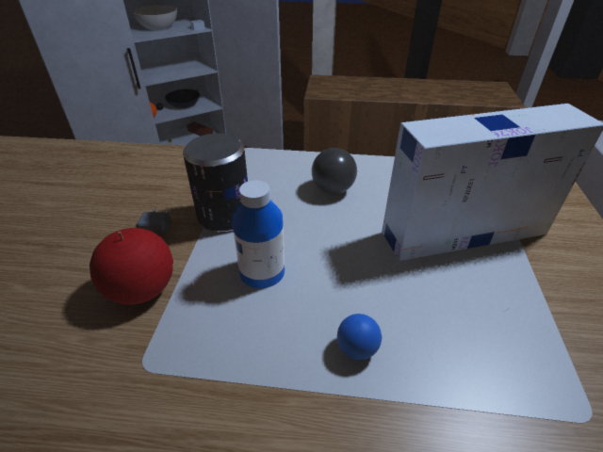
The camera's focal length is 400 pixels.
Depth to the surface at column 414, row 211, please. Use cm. 44.2
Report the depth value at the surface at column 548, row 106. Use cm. 45.9
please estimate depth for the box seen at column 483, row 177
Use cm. 43.4
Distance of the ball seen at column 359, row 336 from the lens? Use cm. 36.6
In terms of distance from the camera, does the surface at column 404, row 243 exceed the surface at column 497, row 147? Yes
